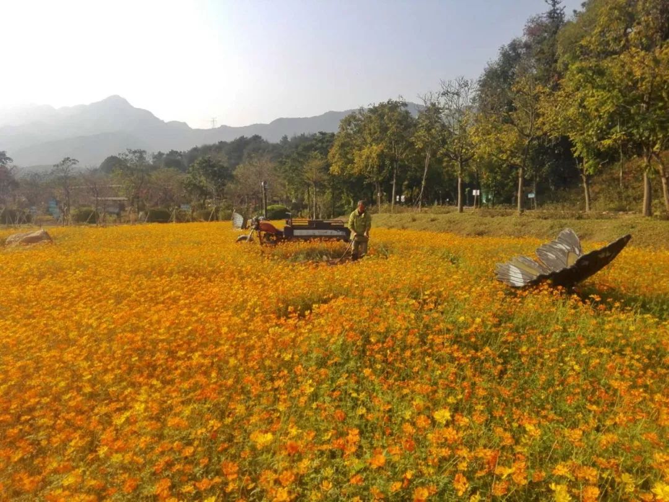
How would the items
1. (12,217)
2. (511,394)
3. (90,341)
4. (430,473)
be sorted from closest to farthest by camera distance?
(430,473) → (511,394) → (90,341) → (12,217)

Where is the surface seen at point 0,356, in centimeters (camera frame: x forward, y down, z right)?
(387, 102, -323)

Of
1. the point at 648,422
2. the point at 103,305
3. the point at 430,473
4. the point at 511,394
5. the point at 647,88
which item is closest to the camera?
the point at 430,473

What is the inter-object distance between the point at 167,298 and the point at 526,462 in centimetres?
505

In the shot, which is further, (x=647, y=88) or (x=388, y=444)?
(x=647, y=88)

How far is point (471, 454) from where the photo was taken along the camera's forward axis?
2.23m

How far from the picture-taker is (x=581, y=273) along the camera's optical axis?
5.81 metres

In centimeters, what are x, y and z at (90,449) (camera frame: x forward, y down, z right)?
(276, 137, -168)

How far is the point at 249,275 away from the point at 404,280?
9.91 ft

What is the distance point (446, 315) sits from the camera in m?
4.78

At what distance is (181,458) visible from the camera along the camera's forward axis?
2467 mm

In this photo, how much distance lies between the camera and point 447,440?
2479 mm

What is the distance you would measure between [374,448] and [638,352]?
10.6ft

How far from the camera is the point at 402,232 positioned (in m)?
16.8

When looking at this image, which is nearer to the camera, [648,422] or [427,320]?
[648,422]

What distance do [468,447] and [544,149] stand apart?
1434 inches

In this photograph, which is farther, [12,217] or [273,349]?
[12,217]

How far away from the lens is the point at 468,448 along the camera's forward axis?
252cm

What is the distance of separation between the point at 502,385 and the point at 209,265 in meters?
6.41

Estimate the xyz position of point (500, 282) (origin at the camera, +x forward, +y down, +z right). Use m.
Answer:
(6.49, 0.51, 2.70)

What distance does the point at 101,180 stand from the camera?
1582 inches

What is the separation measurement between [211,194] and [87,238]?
30.5 metres

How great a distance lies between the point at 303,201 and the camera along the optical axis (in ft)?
144
